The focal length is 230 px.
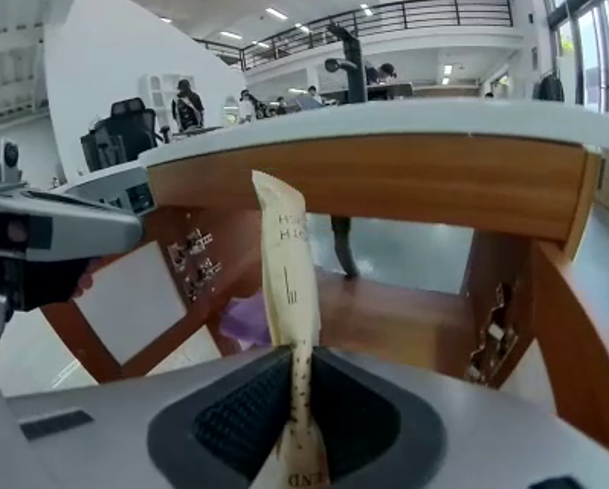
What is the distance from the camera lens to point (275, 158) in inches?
8.62

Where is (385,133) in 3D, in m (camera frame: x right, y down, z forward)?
(0.062, -0.085, 0.160)

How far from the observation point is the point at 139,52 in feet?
8.283

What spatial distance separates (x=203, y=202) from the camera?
0.308 meters

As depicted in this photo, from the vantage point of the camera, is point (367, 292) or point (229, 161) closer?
point (229, 161)

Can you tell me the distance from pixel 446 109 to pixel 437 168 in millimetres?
44

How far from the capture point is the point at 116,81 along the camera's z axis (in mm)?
2351

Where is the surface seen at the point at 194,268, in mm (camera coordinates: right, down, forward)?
(-232, 51, 460)

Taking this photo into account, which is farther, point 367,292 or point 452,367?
point 367,292

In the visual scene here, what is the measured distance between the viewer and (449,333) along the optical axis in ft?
1.128

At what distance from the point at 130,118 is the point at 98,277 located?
2.459 meters

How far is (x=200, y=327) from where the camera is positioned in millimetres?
479

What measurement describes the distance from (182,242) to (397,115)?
1.388 feet

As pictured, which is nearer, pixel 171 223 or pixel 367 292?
pixel 171 223

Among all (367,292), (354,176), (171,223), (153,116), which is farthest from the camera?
(153,116)

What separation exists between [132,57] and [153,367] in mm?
4436

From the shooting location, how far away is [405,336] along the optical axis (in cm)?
36.1

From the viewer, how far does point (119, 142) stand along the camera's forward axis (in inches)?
40.97

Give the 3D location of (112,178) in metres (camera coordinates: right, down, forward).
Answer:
(-0.833, -0.281, 0.805)

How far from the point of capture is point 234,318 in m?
0.443

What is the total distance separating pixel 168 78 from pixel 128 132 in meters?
2.176

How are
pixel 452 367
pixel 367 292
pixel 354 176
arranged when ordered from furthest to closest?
pixel 367 292 > pixel 452 367 > pixel 354 176

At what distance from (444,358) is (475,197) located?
0.282 meters
